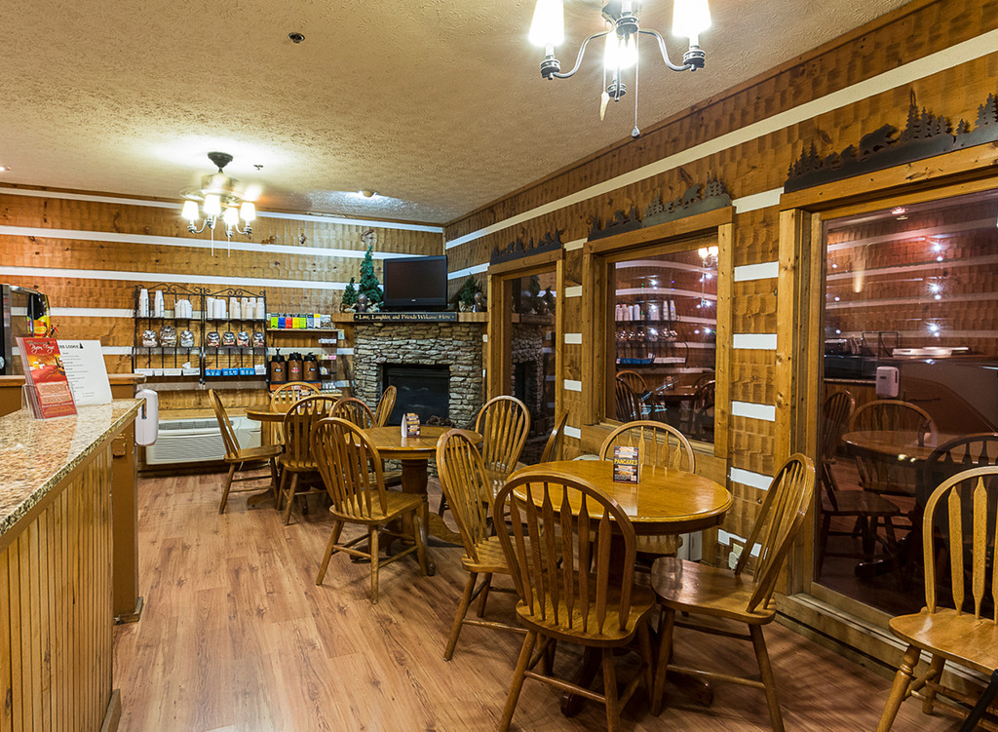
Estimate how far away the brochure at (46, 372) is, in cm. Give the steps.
Edge pixels: (36, 337), (55, 417)
Physical span: about 26.9 cm
Span in pixels = sqrt((55 - 36)^2 + (417 - 337)^2) = 82 px
Focal length: about 580 px
Distance = focal length * physical span / span in pixels = 580 * 26.9 / 82 = 190.3 cm
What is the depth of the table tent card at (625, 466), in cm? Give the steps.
Edge pixels: (625, 446), (625, 482)
Physical span: about 16.1 cm
Span in pixels = 482 - 446 = 36 px
Distance = focal length * physical span / span in pixels = 580 * 16.1 / 36 = 259.4 cm
